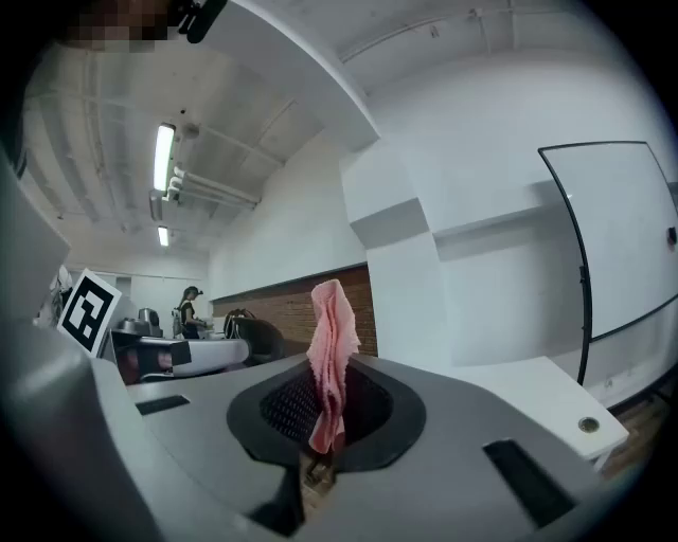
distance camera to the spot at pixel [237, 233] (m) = 2.7
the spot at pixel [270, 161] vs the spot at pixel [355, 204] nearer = spot at pixel [355, 204]
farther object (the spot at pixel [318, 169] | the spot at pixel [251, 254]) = spot at pixel [251, 254]
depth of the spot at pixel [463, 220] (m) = 0.7
